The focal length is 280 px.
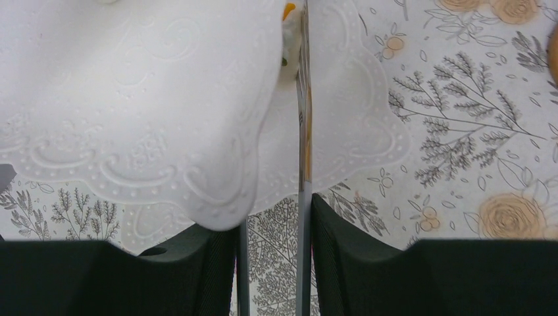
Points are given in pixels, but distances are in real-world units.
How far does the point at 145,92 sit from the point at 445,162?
0.669 feet

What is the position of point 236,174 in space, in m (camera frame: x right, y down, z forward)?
(-0.015, 0.005, 0.098)

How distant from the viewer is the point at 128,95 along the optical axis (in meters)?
0.122

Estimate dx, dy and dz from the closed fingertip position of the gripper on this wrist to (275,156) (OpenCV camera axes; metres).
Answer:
(-0.002, -0.023, 0.085)

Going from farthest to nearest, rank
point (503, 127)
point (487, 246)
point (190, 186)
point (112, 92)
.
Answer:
point (503, 127), point (112, 92), point (190, 186), point (487, 246)

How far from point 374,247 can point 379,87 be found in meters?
0.160

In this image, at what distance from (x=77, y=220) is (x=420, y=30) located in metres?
0.362

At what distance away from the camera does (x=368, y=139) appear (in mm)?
211

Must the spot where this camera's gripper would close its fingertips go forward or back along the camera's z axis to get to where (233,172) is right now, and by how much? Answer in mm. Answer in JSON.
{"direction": "back", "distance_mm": 51}

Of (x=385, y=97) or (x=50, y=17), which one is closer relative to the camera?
(x=50, y=17)

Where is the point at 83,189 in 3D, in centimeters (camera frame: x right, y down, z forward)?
(-20.0, 2.9, 28.5)

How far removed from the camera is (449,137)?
21.1 centimetres

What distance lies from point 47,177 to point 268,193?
0.137 metres

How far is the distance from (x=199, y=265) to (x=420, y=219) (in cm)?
19.0

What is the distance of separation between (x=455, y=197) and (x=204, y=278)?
0.657 ft

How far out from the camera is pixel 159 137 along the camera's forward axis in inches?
4.37

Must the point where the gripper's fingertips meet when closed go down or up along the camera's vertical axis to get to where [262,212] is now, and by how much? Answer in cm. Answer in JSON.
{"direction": "down", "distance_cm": 2.4}

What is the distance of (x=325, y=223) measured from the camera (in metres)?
0.100

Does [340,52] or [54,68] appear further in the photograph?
[340,52]

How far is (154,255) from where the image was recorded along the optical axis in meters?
0.061

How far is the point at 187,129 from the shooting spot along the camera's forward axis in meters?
0.108

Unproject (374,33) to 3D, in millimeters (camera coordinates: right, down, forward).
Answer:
(79, -107, 235)

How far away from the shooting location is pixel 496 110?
0.206 metres

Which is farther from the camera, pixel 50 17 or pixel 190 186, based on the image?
pixel 50 17

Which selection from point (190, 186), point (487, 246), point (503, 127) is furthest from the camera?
point (503, 127)

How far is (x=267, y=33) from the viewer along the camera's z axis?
98mm

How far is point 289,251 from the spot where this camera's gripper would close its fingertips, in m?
0.097
